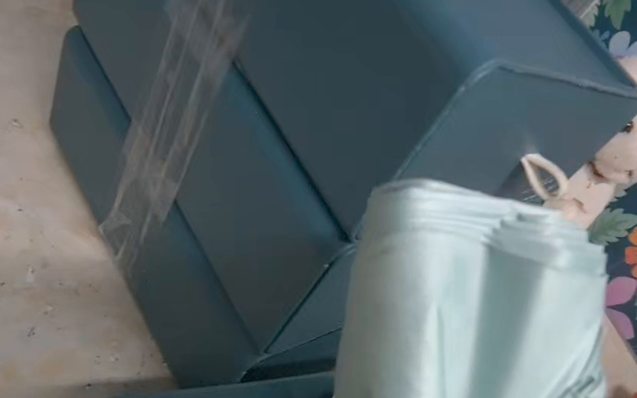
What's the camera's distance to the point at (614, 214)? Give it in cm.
Roughly 70.0cm
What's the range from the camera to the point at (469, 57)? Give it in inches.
Roughly 5.7in
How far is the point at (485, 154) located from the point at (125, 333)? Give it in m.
Roughly 0.210m
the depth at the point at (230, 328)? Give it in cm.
Roughly 23.7cm
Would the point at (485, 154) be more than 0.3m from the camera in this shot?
No
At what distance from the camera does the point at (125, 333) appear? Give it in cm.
Roughly 28.7cm
